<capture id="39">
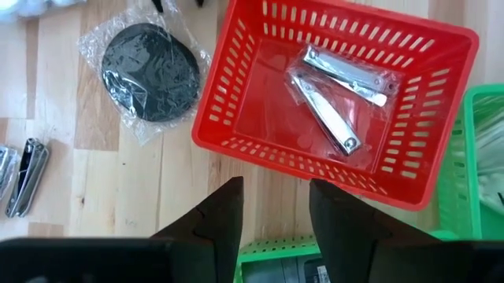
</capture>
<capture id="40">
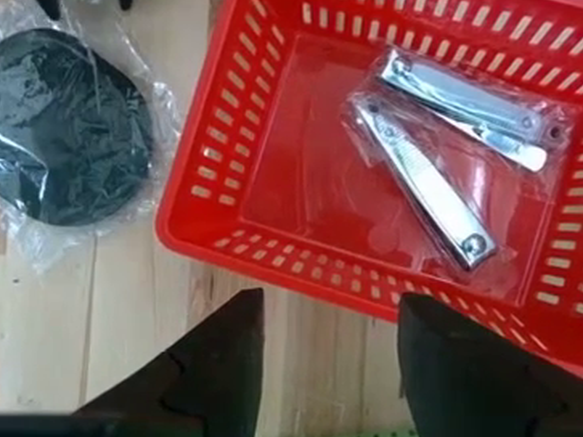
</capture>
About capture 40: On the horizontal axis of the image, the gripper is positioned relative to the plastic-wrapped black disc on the right.
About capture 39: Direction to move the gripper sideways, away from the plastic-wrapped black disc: right.
